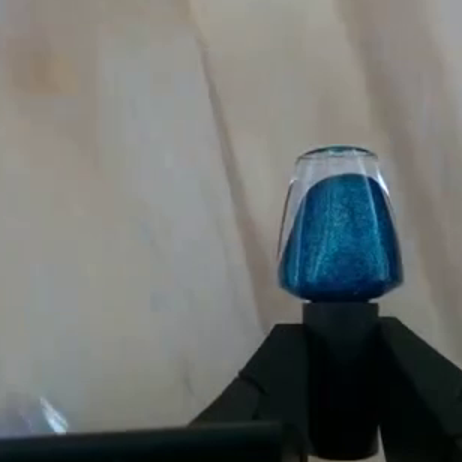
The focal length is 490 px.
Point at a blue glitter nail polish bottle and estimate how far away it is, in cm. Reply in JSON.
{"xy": [339, 251], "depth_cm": 9.1}
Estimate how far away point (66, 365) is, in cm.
12.9
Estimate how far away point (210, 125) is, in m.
0.14
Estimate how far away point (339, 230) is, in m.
0.09
